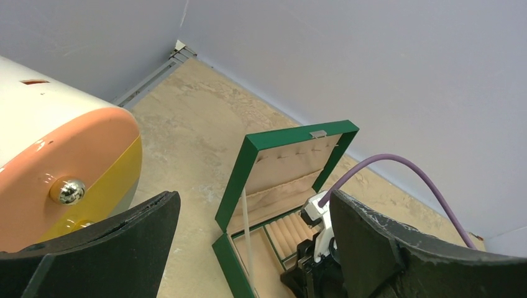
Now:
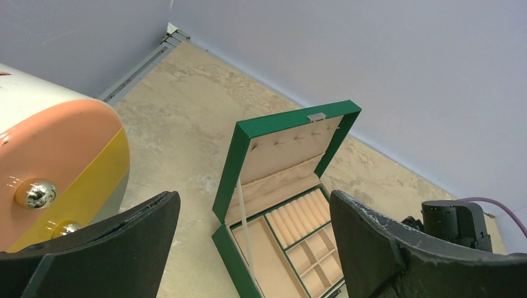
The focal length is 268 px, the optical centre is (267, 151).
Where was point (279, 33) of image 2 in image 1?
[282, 55]
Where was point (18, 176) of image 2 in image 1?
[54, 173]
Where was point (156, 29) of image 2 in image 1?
[165, 44]
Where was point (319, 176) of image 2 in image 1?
[316, 192]
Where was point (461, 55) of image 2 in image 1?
[450, 83]
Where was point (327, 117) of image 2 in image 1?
[327, 134]
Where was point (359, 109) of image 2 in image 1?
[357, 129]
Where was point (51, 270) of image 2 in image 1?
on the gripper
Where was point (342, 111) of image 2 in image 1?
[341, 130]
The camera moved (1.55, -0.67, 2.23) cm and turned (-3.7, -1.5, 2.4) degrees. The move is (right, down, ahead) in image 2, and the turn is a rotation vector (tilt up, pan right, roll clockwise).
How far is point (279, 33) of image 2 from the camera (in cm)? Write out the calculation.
In image 1: (282, 55)
Lens distortion: small
With the camera's turn undone = (282, 55) rotated by (3.7, 1.5, -2.4) degrees = (285, 34)
Parallax in x = 285 − 279 = 6 px, too small to triangulate
Depth ≈ 64.4 cm
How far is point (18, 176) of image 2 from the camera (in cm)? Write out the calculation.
In image 1: (54, 173)
Lens distortion: small
With the camera's turn undone = (54, 173) rotated by (3.7, 1.5, -2.4) degrees = (67, 164)
Parallax in x = 67 − 18 = 49 px
Pixels from centre = 67 − 267 = -200 px
Depth = (focal length × move right − pixels from centre × move ahead) ÷ parallax = (268 × 1.55 − (-200) × 2.23) ÷ 49 = (415.4 − (-446)) ÷ 49 = 861.4 ÷ 49 = 17.6 cm
